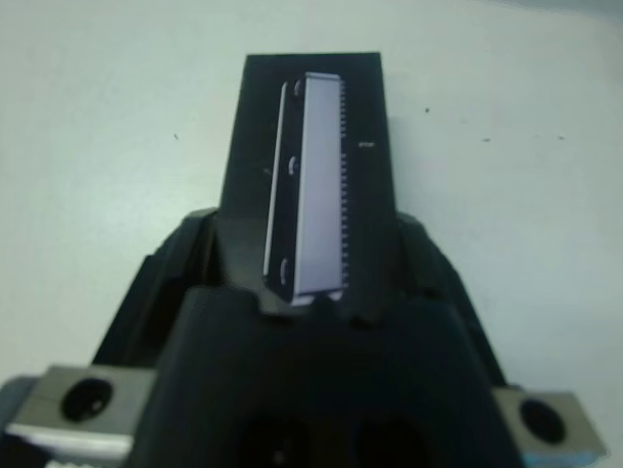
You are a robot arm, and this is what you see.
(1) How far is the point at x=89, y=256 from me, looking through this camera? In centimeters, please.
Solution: About 14.4 cm.
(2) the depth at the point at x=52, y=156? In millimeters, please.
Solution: About 155 mm.
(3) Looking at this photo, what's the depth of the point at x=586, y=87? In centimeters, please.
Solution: About 16.4 cm.
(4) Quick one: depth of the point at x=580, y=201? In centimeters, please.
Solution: About 15.1 cm.
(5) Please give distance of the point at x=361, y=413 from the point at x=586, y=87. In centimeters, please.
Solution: About 21.2 cm.
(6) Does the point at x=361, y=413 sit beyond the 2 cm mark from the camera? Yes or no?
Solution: Yes.
